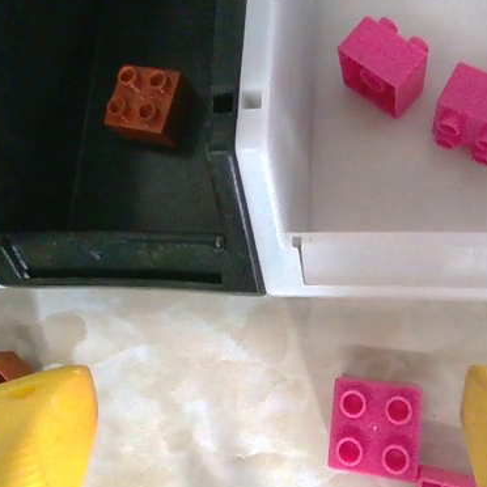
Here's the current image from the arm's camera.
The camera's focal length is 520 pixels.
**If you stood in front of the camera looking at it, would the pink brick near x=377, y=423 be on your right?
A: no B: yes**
A

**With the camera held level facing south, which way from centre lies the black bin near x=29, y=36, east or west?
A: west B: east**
B

